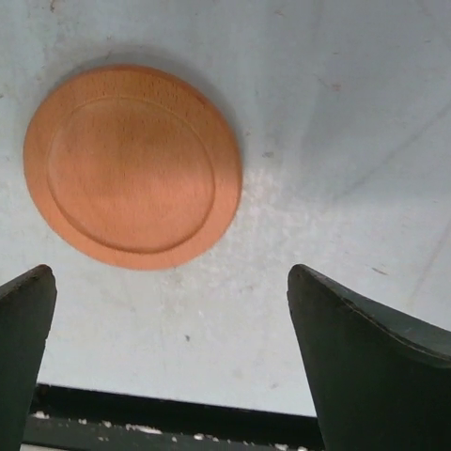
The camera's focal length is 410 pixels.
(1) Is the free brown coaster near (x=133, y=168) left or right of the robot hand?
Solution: left
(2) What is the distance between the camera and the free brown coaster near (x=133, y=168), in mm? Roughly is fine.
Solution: 163
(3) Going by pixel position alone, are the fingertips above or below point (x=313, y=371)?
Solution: above
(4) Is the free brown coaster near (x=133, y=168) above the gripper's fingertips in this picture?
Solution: yes
